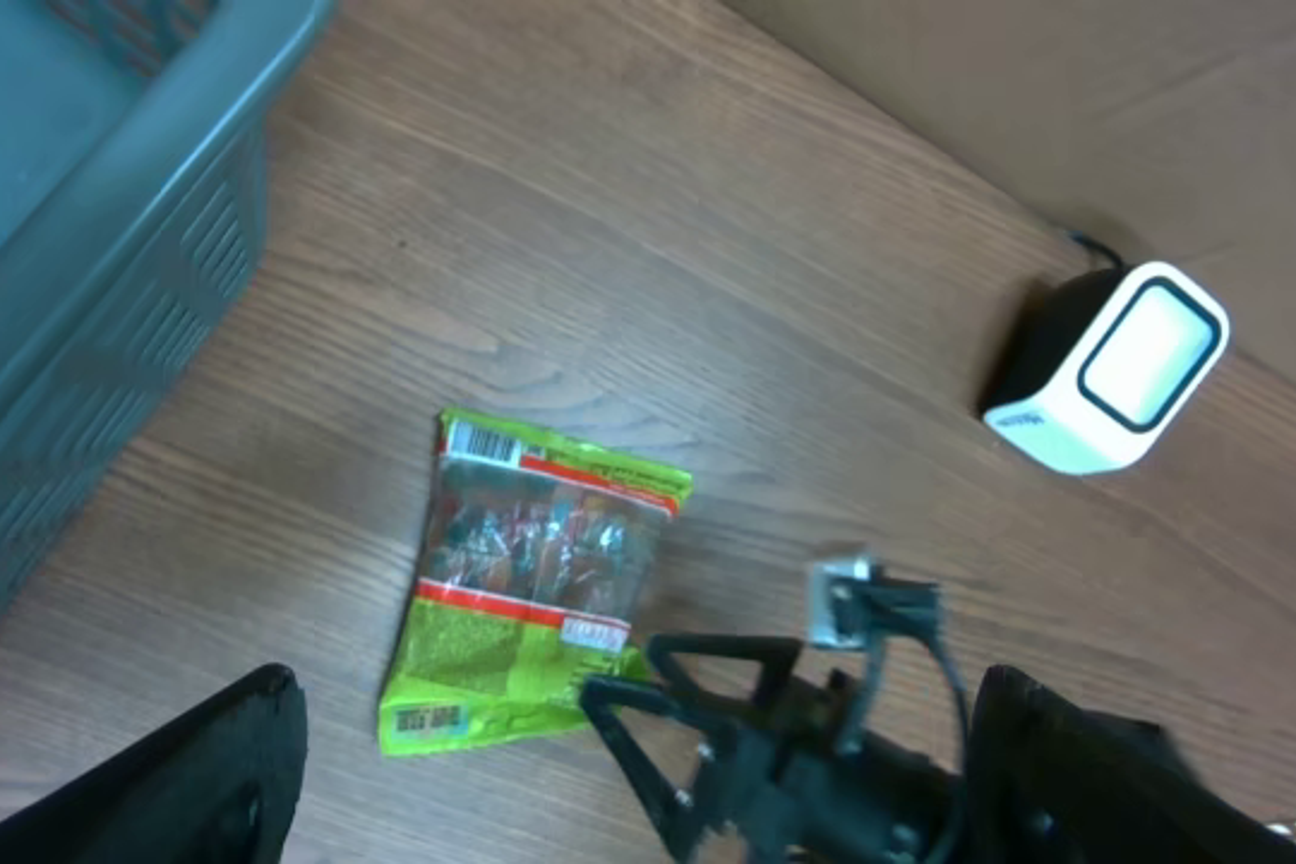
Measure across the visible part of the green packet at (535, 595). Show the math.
Real size ≈ 16.1 cm
Edge pixels: (505, 739), (569, 437)
Size in pixels = √((569 − 505)² + (739 − 437)²) = 309 px
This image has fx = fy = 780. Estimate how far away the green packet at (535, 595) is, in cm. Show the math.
Depth = focal length × real size ÷ size in pixels = 780 × 16.1 ÷ 309 = 40.6 cm
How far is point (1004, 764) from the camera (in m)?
0.078
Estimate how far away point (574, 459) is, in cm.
42.5
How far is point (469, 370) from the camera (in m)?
0.432
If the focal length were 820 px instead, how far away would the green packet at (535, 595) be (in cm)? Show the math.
Depth = focal length × real size ÷ size in pixels = 820 × 16.1 ÷ 309 = 42.7 cm
